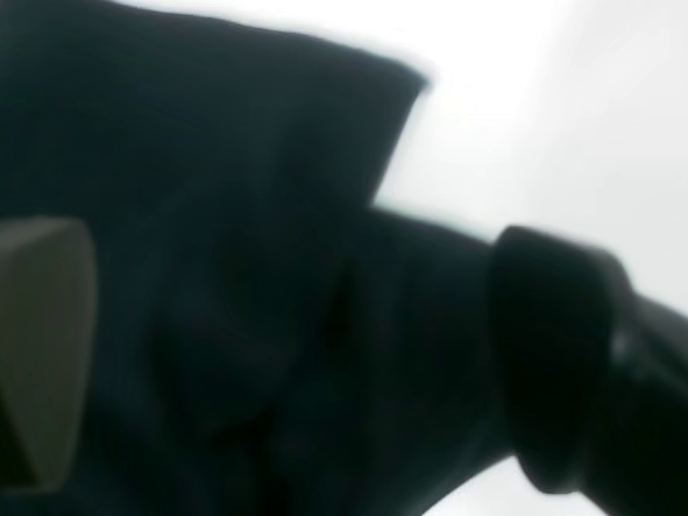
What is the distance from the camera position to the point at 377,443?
8.82 inches

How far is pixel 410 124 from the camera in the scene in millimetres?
240

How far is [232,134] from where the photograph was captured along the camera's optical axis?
0.246 m

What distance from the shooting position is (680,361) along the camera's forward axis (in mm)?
70

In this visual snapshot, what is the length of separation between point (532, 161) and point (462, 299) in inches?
2.14

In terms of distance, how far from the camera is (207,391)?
0.235 metres

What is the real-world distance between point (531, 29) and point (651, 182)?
67 mm

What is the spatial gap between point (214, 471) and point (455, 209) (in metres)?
0.129

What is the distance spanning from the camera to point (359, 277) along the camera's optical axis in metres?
0.232

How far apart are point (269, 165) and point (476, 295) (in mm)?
89

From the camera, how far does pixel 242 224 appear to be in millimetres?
241

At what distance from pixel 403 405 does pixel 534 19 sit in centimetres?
14.4

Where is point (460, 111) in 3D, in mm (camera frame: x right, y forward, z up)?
(41, 238, 52)

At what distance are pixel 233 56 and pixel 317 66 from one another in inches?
1.37

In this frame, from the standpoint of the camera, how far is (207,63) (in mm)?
256

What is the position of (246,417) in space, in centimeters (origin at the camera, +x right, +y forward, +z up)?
(-3.7, 23.6, -6.0)

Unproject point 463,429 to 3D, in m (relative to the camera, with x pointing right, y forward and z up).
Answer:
(0.041, 0.222, -0.060)

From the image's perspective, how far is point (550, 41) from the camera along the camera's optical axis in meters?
0.235
